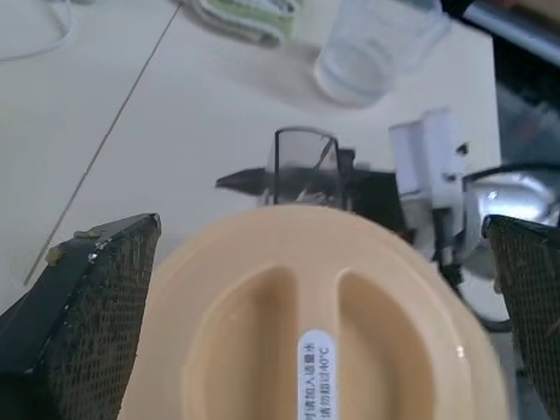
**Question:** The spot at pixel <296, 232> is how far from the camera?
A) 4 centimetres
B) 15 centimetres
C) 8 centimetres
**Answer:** B) 15 centimetres

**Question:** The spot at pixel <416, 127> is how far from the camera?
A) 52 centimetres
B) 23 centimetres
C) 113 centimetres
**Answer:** B) 23 centimetres

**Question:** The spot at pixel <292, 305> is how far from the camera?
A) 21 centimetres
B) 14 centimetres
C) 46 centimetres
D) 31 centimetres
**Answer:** B) 14 centimetres

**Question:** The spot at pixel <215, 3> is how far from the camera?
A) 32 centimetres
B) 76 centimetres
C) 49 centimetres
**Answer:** C) 49 centimetres

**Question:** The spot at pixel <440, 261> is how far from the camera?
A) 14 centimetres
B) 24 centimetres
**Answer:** B) 24 centimetres

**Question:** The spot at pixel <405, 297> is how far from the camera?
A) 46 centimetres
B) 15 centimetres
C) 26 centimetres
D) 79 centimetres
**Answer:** B) 15 centimetres

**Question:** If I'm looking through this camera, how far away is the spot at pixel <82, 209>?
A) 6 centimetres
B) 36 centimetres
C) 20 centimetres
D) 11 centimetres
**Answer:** B) 36 centimetres

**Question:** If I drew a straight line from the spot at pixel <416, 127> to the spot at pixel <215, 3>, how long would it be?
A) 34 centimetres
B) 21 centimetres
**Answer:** A) 34 centimetres

